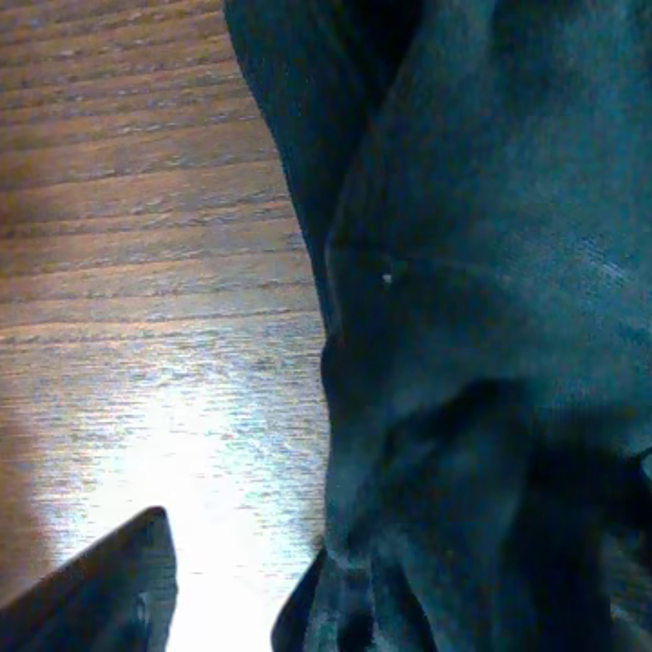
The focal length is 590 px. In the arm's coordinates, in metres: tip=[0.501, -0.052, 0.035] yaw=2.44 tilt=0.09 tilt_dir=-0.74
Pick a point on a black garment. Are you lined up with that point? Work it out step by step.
Black garment: at (618, 214)
Going straight down, the gripper lands at: (377, 516)
Gap right in the picture ≈ 0.037 m
Gap up in the picture ≈ 0.047 m
Picture right, in the arm's axes = (cos(yaw), sin(yaw)) = (cos(2.44), sin(2.44)) = (-0.764, 0.645)
Picture up, in the arm's axes = (-sin(yaw), cos(yaw)) = (-0.645, -0.764)
Move = gap right * picture right + gap up * picture up = 0.037 * (-0.764, 0.645) + 0.047 * (-0.645, -0.764) = (-0.059, -0.012) m
Target = tip + move = (0.501, -0.052) + (-0.059, -0.012) = (0.442, -0.064) m
Distance to move = sqrt((-0.059)^2 + (-0.012)^2) = 0.060 m
Lined up (within 0.02 m)? 0.060 >= 0.02, so no
